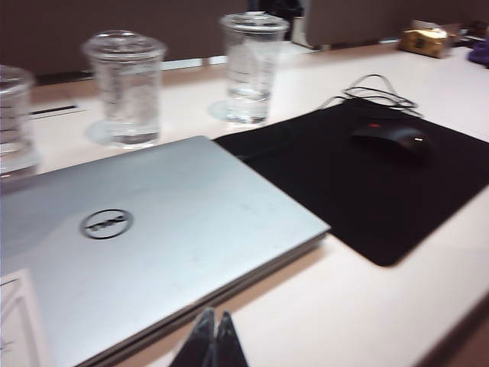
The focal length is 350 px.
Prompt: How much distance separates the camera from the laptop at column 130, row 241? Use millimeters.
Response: approximately 285 millimetres

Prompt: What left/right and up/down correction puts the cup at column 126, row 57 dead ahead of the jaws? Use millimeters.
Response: left: 133 millimetres and up: 14 millimetres

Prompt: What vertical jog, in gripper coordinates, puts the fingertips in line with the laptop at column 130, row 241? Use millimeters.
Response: down: 99 millimetres

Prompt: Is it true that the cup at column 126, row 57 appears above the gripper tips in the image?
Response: yes

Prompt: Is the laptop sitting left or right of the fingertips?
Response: left

